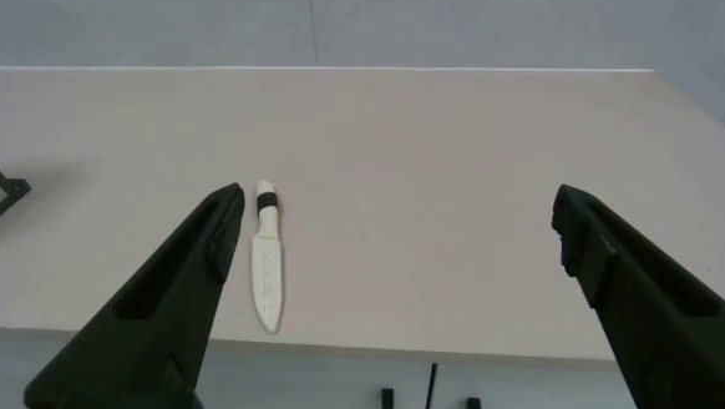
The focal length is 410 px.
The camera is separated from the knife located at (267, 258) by 0.37 meters.
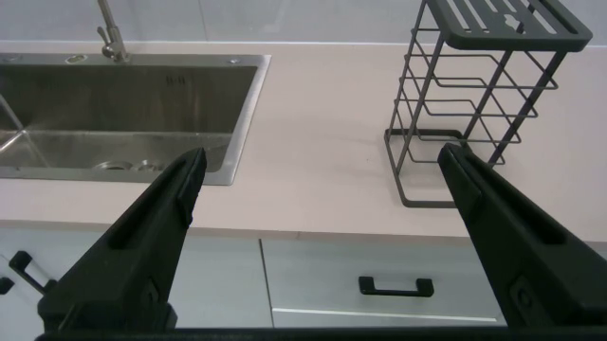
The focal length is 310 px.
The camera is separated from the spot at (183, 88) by 0.65 meters.
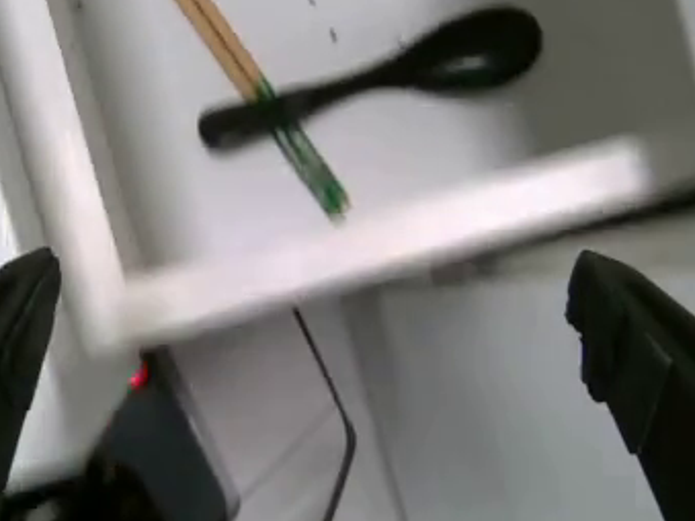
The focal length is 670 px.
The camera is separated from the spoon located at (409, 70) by 0.34 meters.
